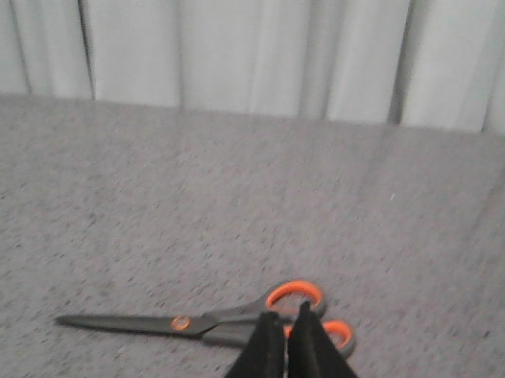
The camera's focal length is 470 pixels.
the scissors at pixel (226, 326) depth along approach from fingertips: 7 inches
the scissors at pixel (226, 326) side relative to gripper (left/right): left
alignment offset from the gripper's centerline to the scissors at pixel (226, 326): 2 inches to the left, then 5 inches down
